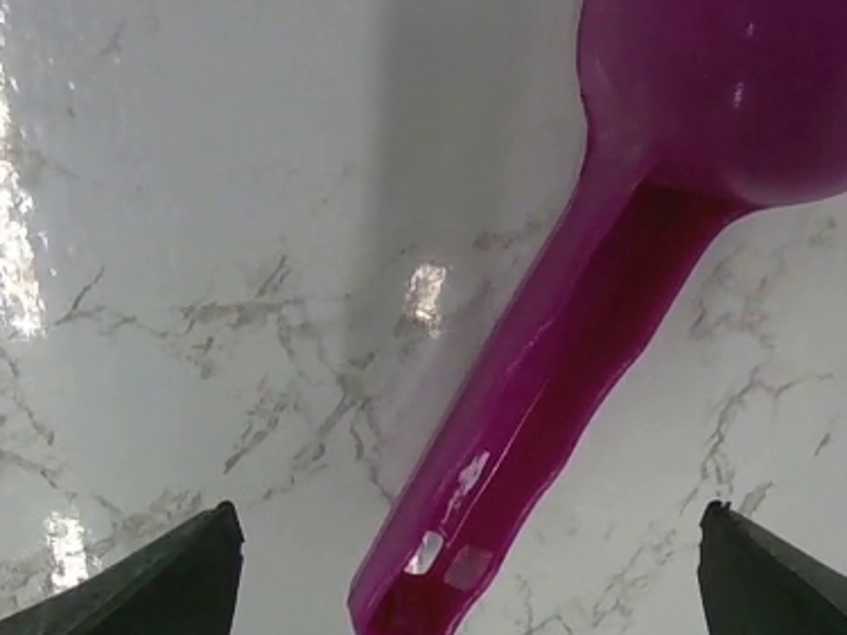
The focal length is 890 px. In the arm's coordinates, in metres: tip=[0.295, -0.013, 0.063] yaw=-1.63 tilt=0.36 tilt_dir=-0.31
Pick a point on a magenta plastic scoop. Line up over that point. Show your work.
Magenta plastic scoop: pixel (753, 41)
Where the gripper would land: (446, 385)
Gap right in the image ≈ 0.042 m
Gap up in the image ≈ 0.076 m
Image right, in the arm's axes = (cos(yaw), sin(yaw)) = (cos(-1.63), sin(-1.63)) = (-0.059, -0.998)
Image up, in the arm's axes = (-sin(yaw), cos(yaw)) = (0.998, -0.059)
Move = gap right · image right + gap up · image up = 0.042 · (-0.059, -0.998) + 0.076 · (0.998, -0.059) = (0.073, -0.046) m
New position = tip + move = (0.295, -0.013) + (0.073, -0.046) = (0.368, -0.059) m
Length of the move = √(0.073² + (-0.046)²) = 0.086 m
Lined up before moving (within 0.02 m)? 0.086 ≥ 0.02, so no
